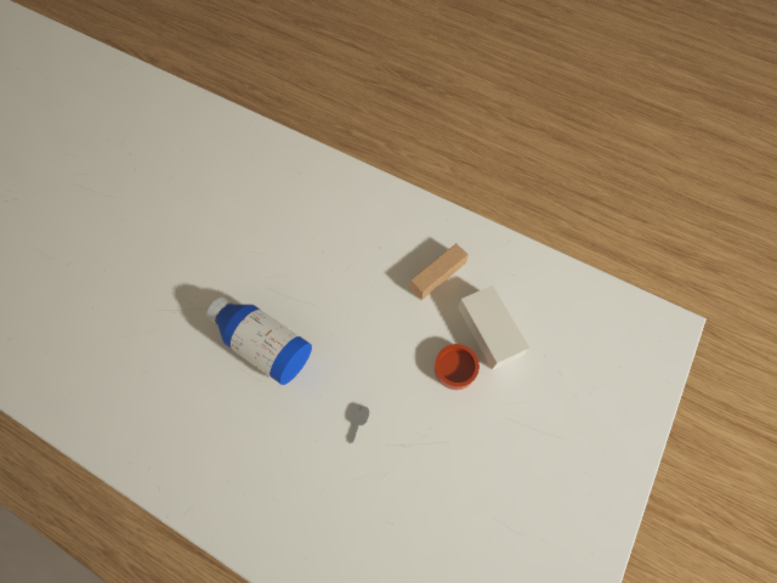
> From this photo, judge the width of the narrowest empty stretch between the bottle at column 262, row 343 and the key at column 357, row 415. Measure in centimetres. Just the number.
7.5
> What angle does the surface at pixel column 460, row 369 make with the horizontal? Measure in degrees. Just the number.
0
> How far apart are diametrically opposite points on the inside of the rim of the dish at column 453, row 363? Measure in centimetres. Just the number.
4.1
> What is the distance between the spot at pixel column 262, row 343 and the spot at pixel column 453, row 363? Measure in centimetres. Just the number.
21.9
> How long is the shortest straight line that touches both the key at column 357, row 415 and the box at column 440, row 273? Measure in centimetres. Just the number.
14.7
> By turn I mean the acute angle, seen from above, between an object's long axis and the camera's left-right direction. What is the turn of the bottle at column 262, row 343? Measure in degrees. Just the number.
34
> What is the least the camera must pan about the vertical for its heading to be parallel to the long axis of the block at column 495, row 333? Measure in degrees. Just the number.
24
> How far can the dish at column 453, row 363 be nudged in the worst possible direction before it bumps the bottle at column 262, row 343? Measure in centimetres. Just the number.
14.3
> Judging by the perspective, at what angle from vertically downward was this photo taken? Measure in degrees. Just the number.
24
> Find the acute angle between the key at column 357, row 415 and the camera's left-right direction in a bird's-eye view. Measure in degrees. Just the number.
74
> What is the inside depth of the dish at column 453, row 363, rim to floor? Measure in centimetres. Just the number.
1.3
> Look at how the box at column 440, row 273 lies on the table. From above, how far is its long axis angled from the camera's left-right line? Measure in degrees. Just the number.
41
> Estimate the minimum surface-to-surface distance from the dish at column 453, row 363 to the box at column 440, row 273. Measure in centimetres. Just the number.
6.9
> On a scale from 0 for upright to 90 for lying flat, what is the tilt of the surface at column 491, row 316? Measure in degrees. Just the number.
90
